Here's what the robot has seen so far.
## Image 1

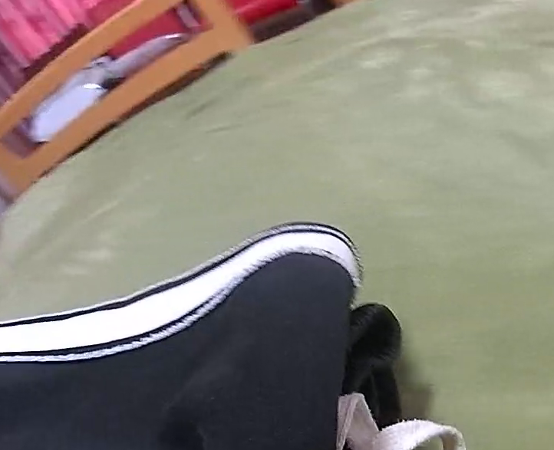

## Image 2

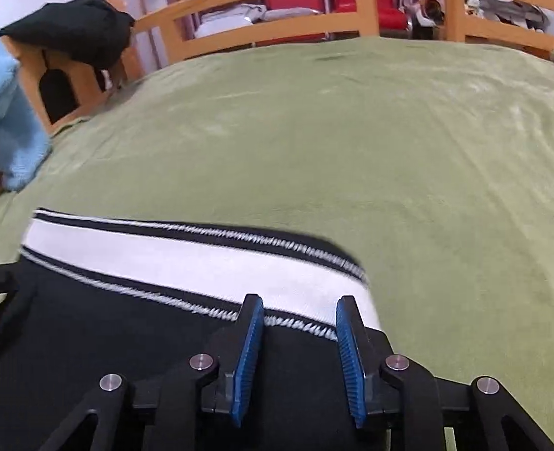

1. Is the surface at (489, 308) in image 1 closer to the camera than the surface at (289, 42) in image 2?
Yes.
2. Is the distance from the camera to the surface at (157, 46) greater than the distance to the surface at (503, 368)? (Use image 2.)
Yes.
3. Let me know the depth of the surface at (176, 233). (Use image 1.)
Roughly 0.544 m.
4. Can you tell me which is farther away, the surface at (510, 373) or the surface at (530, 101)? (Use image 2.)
The surface at (530, 101).
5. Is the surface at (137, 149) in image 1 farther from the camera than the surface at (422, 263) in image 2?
Yes.
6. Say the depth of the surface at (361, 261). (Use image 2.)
Roughly 0.202 m.
